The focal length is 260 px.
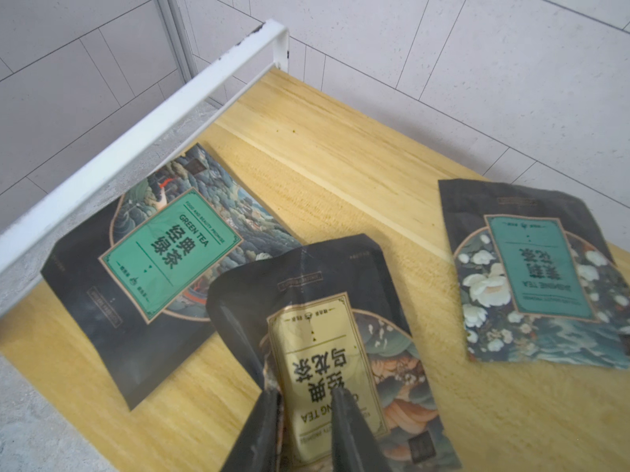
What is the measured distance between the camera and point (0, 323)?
10.1 cm

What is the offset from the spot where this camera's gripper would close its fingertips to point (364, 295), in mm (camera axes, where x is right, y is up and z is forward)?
(23, 33, 15)

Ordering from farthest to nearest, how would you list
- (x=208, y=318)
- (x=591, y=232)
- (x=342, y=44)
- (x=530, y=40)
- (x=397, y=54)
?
(x=342, y=44)
(x=397, y=54)
(x=530, y=40)
(x=591, y=232)
(x=208, y=318)

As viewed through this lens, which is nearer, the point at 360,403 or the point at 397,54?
the point at 360,403

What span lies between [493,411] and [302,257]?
93mm

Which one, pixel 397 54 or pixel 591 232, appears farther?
pixel 397 54

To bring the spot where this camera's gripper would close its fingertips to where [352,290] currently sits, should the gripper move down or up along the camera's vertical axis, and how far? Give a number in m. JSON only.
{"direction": "up", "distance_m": 0.035}

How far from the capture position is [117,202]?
12.3 cm

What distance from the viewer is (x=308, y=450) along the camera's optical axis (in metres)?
0.075

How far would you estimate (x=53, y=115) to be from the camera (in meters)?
0.456

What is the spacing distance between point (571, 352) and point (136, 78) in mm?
724

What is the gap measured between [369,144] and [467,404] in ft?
0.415

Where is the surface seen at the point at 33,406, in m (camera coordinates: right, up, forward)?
(-0.410, -0.231, 0.354)

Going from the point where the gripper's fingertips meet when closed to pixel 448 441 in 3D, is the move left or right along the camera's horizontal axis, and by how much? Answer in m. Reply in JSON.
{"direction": "right", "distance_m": 0.051}

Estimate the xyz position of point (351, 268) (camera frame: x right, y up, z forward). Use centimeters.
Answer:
(1.5, -1.3, 11.3)

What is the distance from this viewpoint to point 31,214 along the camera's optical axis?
94 millimetres

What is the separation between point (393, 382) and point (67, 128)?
664 mm

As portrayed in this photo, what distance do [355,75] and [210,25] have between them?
30.8 centimetres

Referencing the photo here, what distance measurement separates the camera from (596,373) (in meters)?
0.113

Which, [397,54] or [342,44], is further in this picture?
[342,44]

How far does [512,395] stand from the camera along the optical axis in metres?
0.106

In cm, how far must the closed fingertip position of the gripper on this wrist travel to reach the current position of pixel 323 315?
2.9

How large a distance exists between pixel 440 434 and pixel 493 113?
0.385 metres

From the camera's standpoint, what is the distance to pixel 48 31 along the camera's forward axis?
0.406 metres

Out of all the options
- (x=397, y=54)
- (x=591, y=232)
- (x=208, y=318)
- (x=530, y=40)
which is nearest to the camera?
(x=208, y=318)

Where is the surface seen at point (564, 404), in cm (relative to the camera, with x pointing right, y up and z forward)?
(10.0, -6.3, 10.7)

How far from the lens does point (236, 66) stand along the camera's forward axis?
14.0 centimetres
